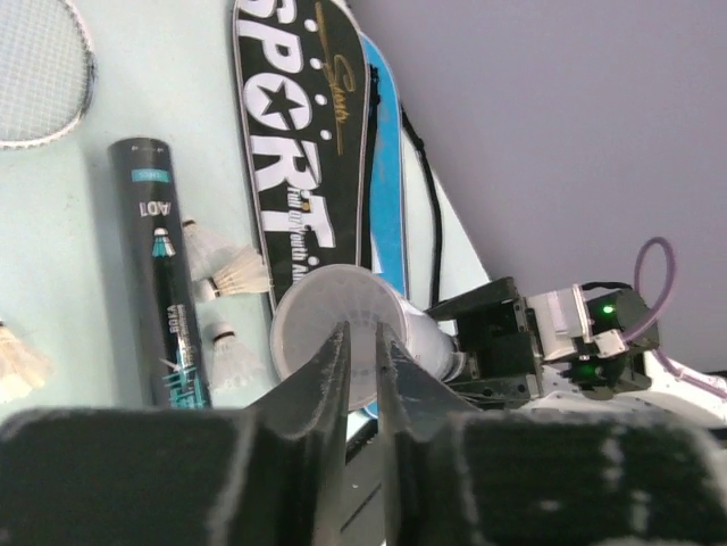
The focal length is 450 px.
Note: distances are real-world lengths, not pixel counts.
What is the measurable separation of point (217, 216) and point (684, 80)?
69.2 cm

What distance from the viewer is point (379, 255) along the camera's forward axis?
0.723 m

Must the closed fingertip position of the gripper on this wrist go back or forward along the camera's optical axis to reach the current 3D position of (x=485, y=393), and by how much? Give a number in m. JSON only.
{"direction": "forward", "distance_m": 0.269}

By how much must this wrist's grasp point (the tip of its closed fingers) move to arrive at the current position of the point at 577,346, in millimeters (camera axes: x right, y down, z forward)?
(178, 41, 220)

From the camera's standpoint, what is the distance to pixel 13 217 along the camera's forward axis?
440 mm

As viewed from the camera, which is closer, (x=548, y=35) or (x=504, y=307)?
(x=504, y=307)

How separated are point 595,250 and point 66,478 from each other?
0.910 m

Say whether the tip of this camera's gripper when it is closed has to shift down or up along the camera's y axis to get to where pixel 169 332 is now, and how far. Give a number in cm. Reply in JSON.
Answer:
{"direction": "down", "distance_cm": 3.9}

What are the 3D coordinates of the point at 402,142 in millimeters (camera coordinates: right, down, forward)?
(67, -253, 842)

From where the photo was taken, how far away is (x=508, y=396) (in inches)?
15.93

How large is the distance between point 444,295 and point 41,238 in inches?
23.73

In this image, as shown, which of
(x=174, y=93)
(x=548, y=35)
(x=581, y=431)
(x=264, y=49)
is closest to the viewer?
(x=581, y=431)

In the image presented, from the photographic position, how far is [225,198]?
59.3 cm

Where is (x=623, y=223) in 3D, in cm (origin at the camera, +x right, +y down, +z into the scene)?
(44.8, -9.2, 77.2)

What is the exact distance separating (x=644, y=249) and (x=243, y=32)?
74.2 centimetres

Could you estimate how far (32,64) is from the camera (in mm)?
488

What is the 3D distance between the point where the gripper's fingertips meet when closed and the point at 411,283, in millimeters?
620

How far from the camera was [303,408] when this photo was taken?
7.7 cm

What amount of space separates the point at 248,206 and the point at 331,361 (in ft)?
1.780

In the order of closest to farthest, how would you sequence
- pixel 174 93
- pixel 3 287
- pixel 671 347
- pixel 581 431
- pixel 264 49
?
pixel 581 431 < pixel 3 287 < pixel 174 93 < pixel 264 49 < pixel 671 347

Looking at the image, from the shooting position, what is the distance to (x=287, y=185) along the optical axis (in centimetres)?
64.0

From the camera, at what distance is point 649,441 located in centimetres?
3.3

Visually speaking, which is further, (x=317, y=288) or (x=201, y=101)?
(x=201, y=101)

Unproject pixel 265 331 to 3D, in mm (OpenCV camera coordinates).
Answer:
(-133, 72, 577)

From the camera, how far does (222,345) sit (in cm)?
51.8

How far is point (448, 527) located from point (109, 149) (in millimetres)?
558
